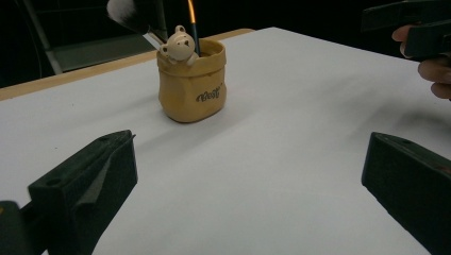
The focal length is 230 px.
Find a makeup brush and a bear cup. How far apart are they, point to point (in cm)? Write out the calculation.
Makeup brush: at (129, 18), depth ≈ 20.6 cm
Bear cup: at (193, 89), depth ≈ 25.2 cm
Offset in the image plane ≈ 7.6 cm
Depth offset = 25.2 - 20.6 = 4.6 cm
Total distance = sqrt(offset in the image plane^2 + depth offset^2) = sqrt(7.6^2 + 4.6^2) = 8.9 cm
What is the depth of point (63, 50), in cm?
140.0
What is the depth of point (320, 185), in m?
0.208
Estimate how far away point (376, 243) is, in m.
0.166
